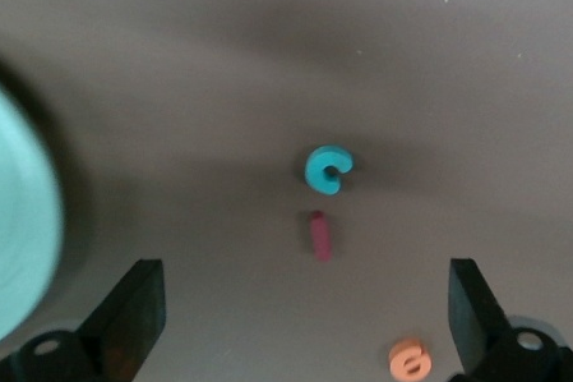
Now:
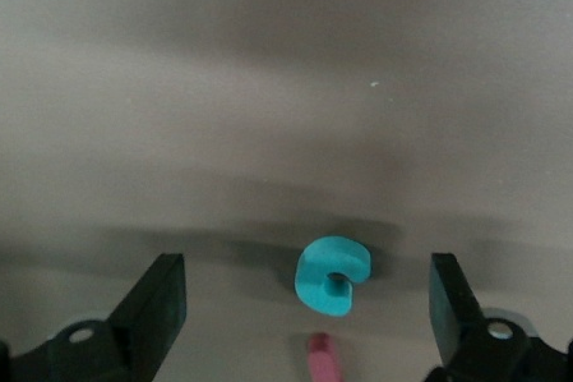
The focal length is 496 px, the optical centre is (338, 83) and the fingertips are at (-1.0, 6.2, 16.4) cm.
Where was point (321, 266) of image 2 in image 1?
[321, 161]
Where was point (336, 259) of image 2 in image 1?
[330, 157]
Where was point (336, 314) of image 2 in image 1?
[330, 193]
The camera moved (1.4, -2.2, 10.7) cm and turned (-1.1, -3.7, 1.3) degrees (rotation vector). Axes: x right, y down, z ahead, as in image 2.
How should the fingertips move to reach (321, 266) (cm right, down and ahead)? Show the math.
Match in image 1: (321, 161)
Lens distortion: small
Corrected for the turn = (321, 161) rotated by (1.1, 3.7, -1.3) degrees = (355, 151)
Disparity in y = 151 - 266 = -115 px
Pixels from centre = 151 - 83 = 68 px
Depth = (focal length * move down - pixels from centre * move ahead) / disparity = (496 * (-2.2) - 68 * 10.7) / (-115) = (-1091.2 - 727.6) / (-115) = -1818.8 / (-115) = 15.8 cm
Right of the camera = (x - centre x) * depth / focal length = (321 - 338) * 15.8 / 496 = -0.5 cm
Down from the camera = (y - centre y) * depth / focal length = (266 - 83) * 15.8 / 496 = 5.8 cm
From the fingertips = (right, down, depth) - fingertips = (-0.5, 5.8, 15.8) - (-1.0, 6.2, 16.4) = (0.5, -0.4, -0.6) cm
Would closing now pinch that exact spot? yes
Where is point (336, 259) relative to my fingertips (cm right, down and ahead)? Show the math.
Match in image 1: (330, 157)
Lens distortion: small
Corrected for the turn = (330, 157) rotated by (1.1, 3.7, -1.3) degrees = (364, 147)
Disparity in y = 147 - 259 = -112 px
Pixels from centre = 147 - 83 = 64 px
Depth = (focal length * move down - pixels from centre * move ahead) / disparity = (496 * (-2.2) - 64 * 10.7) / (-112) = (-1091.2 - 684.8) / (-112) = -1776 / (-112) = 15.9 cm
Right of the camera = (x - centre x) * depth / focal length = (336 - 338) * 15.9 / 496 = -0.1 cm
Down from the camera = (y - centre y) * depth / focal length = (259 - 83) * 15.9 / 496 = 5.6 cm
From the fingertips = (right, down, depth) - fingertips = (-0.1, 5.6, 15.9) - (-1.0, 6.2, 16.4) = (0.9, -0.6, -0.5) cm
Would closing now pinch that exact spot? yes
